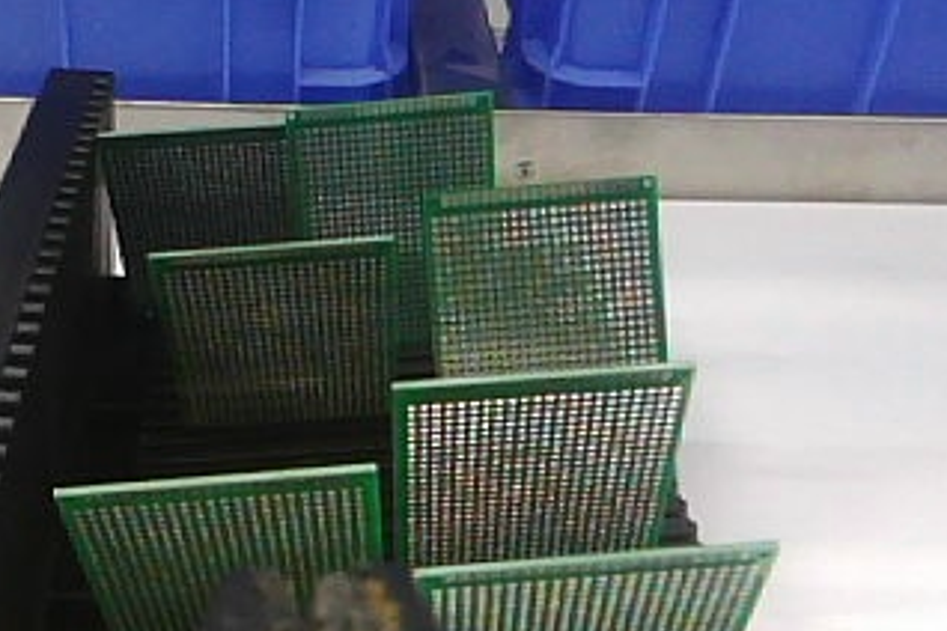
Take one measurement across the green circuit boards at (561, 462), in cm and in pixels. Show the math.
Physical size ~ 6.0 cm
Edge pixels: (394, 476), (676, 454)
Size in the image = sqrt((676 - 394)**2 + (476 - 454)**2) = 283 px
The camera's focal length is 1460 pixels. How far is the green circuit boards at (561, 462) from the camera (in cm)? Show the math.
Distance = focal length * physical size / size in the image = 1460 * 6.0 / 283 = 31.0 cm
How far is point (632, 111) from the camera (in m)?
0.610
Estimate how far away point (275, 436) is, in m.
0.404
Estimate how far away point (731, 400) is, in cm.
48.1
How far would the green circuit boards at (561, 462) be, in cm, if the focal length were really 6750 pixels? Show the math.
Distance = focal length * physical size / size in the image = 6750 * 6.0 / 283 = 143.1 cm
